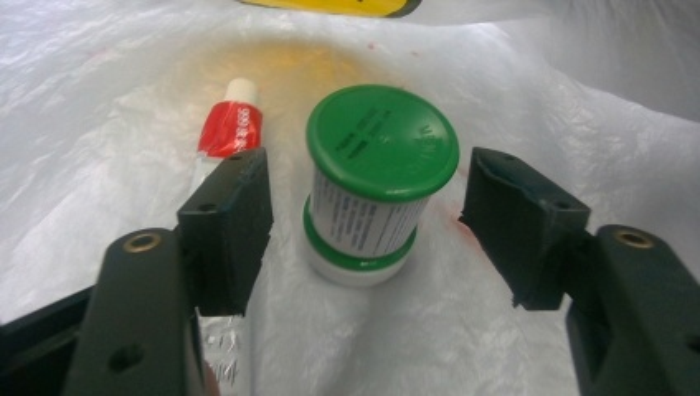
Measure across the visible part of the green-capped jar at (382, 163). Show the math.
Physical size ≈ 5.5 cm
Edge pixels: (378, 268), (385, 87)
Size in the image = √((385 - 378)² + (268 - 87)²) = 181 px
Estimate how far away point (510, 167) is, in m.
0.089
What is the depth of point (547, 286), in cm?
7.8
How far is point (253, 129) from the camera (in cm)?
13.6
